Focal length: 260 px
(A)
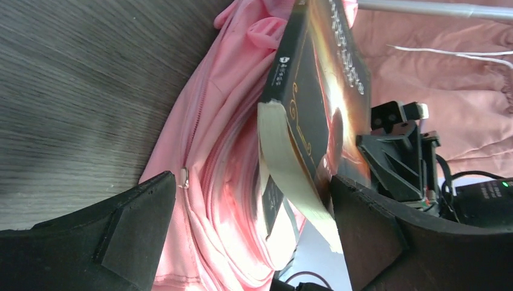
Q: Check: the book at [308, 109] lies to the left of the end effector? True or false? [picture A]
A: False
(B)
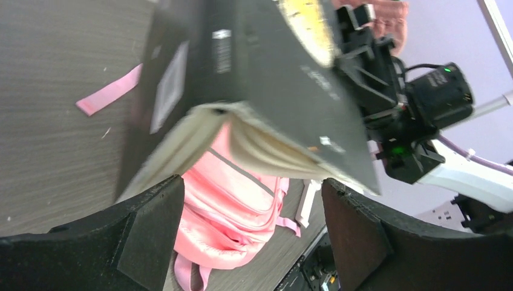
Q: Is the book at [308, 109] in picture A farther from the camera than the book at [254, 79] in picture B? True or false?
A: True
